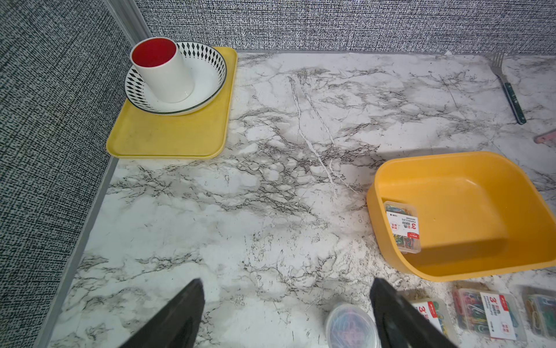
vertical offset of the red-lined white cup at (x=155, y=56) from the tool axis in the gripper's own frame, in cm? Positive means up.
11
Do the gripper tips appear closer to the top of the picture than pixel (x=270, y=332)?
yes
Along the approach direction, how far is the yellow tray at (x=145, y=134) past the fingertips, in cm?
31
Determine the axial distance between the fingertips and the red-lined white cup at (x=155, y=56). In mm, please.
358
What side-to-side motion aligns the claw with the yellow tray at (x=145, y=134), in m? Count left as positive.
0.27
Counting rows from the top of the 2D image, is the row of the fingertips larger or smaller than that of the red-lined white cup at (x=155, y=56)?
larger
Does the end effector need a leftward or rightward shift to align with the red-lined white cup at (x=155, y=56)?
left
